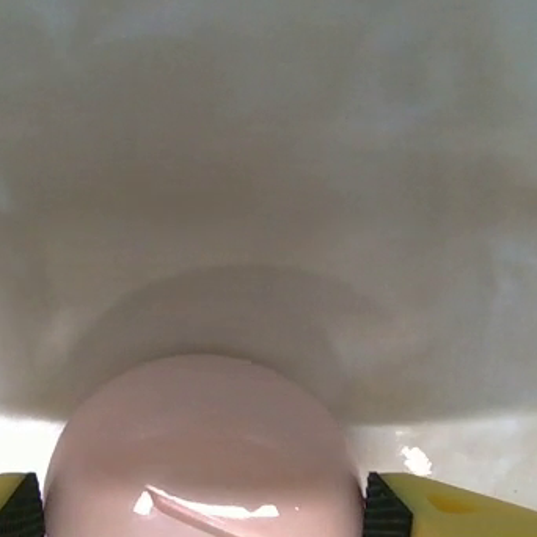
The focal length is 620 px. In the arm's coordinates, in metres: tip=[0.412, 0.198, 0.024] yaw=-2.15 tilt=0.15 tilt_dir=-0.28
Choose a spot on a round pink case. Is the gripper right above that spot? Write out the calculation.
Round pink case: at (201, 500)
Where the gripper would land: (205, 503)
Offset right in the picture ≈ 0.000 m
Offset up in the picture ≈ 0.004 m
Picture right, in the arm's axes = (cos(yaw), sin(yaw)) = (cos(-2.15), sin(-2.15)) = (-0.547, -0.837)
Picture up, in the arm's axes = (-sin(yaw), cos(yaw)) = (0.837, -0.547)
Move = offset right · picture right + offset up · picture up = 0.000 · (-0.547, -0.837) + 0.004 · (0.837, -0.547) = (0.003, -0.002) m
Target = tip + move = (0.412, 0.198) + (0.003, -0.002) = (0.415, 0.196) m
Distance to move = √(0.003² + (-0.002)²) = 0.004 m
Lined up (within 0.02 m)? 0.004 < 0.02, so yes
